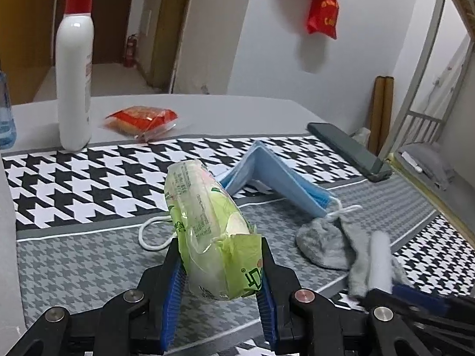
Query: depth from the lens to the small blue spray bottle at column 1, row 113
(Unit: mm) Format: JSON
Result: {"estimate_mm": 227}
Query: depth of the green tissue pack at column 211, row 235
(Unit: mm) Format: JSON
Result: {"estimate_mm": 104}
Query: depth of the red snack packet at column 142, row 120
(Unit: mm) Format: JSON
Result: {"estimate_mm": 309}
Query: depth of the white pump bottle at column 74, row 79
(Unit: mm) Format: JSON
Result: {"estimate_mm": 220}
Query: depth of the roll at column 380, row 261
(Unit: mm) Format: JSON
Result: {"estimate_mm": 198}
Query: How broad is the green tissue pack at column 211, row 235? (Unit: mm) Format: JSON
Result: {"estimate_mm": 30}
